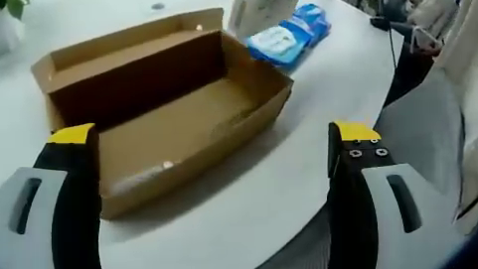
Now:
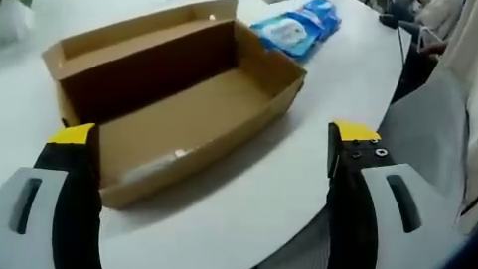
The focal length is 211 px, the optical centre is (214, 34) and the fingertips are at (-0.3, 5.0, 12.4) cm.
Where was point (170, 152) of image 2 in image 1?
[158, 164]
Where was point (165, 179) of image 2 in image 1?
[151, 191]
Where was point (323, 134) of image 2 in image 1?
[313, 141]
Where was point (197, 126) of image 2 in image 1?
[186, 136]
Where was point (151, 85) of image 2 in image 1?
[140, 97]
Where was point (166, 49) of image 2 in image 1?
[156, 60]
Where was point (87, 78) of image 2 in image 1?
[77, 91]
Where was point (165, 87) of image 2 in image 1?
[155, 98]
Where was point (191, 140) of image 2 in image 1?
[179, 151]
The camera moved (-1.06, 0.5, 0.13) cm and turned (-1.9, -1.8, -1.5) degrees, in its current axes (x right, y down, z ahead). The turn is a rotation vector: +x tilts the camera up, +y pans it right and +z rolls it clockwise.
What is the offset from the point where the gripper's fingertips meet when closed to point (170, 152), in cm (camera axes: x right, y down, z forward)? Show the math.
In image 1: (158, 164)
Lens distortion: too large to triangulate
Depth by eye: about 23.7 cm
Right of the camera: about -5.7 cm
Down from the camera: about 15.3 cm
From the fingertips = (right, down, depth) - fingertips = (-5.7, 15.3, 23.7) - (-0.3, 5.0, 12.4) = (-5.4, 10.3, 11.3) cm
Between the fingers? no
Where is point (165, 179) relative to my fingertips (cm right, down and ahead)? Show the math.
In image 1: (151, 191)
Lens distortion: too large to triangulate
Depth by eye: about 17.3 cm
Right of the camera: about -5.0 cm
Down from the camera: about 14.8 cm
From the fingertips = (right, down, depth) - fingertips = (-5.0, 14.8, 17.3) - (-0.3, 5.0, 12.4) = (-4.7, 9.8, 4.9) cm
Between the fingers? no
